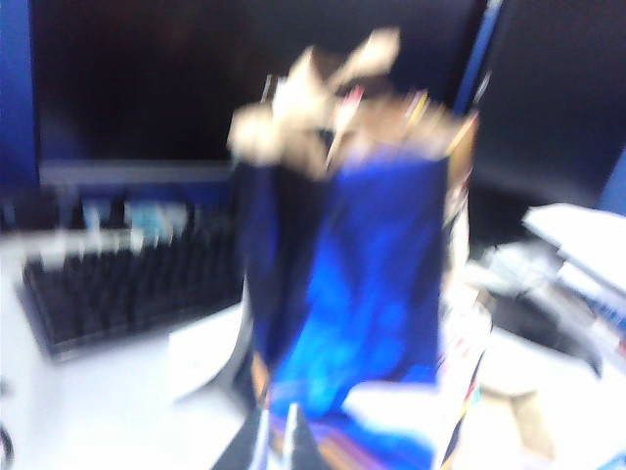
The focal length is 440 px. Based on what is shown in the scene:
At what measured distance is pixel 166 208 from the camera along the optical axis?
68.5 cm

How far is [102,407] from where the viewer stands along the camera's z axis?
39.0 cm

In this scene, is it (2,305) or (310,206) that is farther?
(2,305)

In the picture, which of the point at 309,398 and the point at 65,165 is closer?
the point at 309,398

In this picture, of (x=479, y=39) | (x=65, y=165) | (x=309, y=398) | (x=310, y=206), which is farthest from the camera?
(x=479, y=39)

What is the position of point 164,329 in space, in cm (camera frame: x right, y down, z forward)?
(-17.2, 10.3, 49.1)

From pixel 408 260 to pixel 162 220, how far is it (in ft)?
1.626

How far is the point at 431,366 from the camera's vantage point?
265 mm

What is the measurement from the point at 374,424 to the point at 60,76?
411mm

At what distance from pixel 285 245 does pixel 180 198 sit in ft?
1.584

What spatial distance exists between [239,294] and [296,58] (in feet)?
0.992

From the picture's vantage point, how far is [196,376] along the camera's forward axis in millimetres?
443

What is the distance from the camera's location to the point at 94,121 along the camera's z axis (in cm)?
45.5

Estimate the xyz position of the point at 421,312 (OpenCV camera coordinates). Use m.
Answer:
(0.057, 0.044, 0.254)

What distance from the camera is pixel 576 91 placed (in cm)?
76.8

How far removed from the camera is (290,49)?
549 mm

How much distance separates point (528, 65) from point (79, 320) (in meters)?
0.741

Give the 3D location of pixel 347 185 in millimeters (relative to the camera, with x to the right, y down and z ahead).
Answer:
(13, -25, 215)

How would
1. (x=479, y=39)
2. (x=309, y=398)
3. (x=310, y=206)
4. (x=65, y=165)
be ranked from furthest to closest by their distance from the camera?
(x=479, y=39), (x=65, y=165), (x=309, y=398), (x=310, y=206)

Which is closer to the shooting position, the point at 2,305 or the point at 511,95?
the point at 2,305

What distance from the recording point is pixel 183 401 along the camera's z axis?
1.360 feet

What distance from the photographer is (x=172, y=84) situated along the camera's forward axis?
483 mm

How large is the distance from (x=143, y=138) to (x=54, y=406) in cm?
27.9
